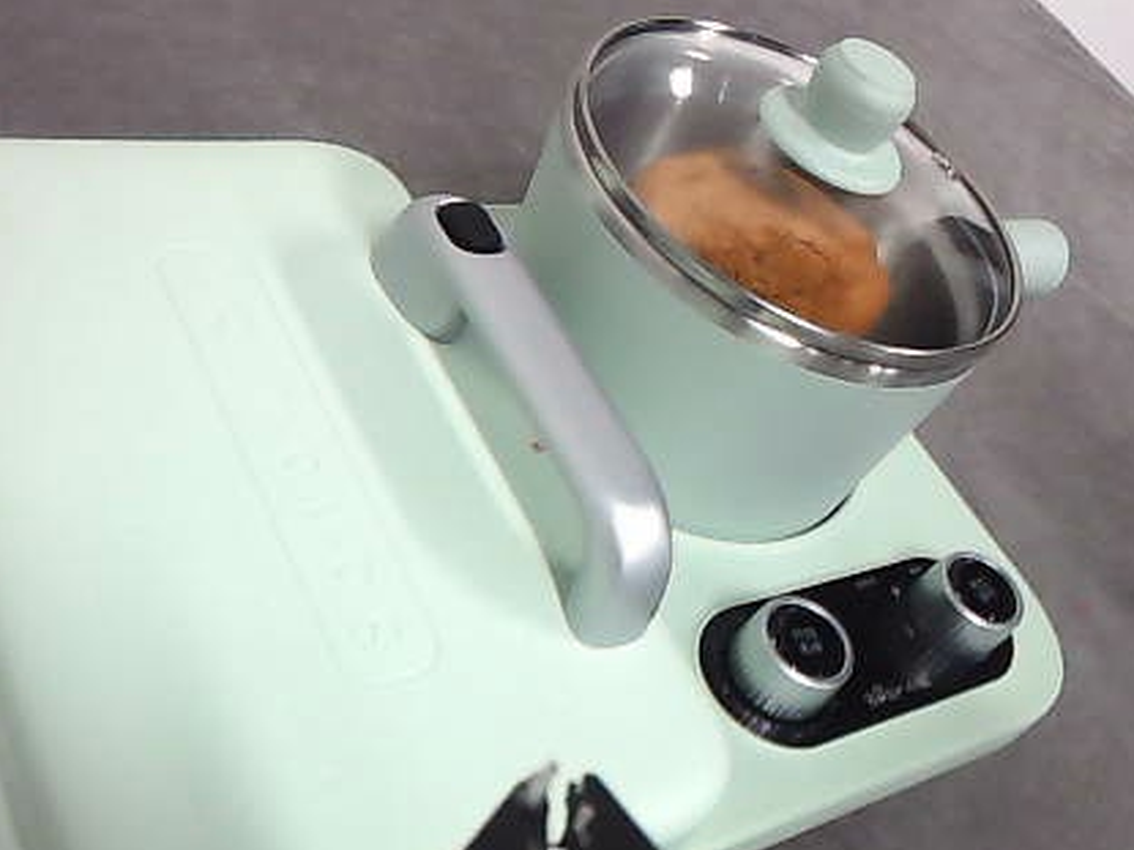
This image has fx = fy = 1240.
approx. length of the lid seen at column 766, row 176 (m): 0.158
